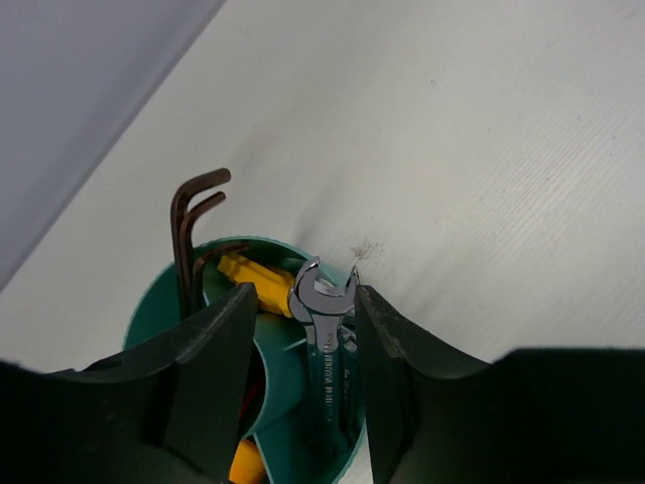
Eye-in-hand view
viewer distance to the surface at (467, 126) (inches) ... 11.4
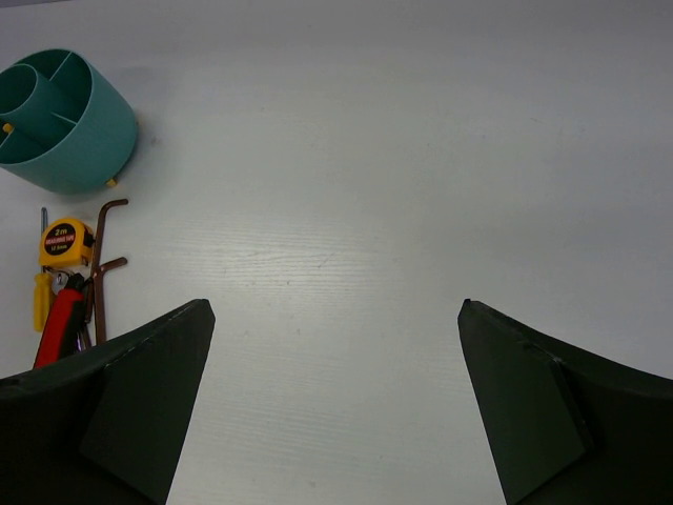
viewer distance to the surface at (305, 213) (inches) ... 17.2
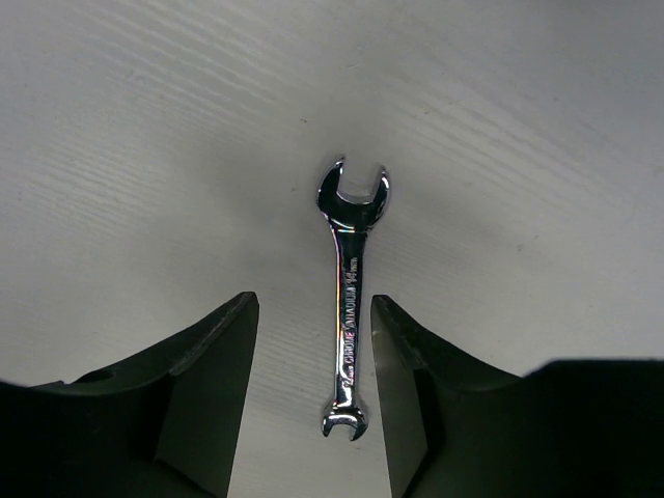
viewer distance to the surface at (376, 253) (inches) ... 6.8
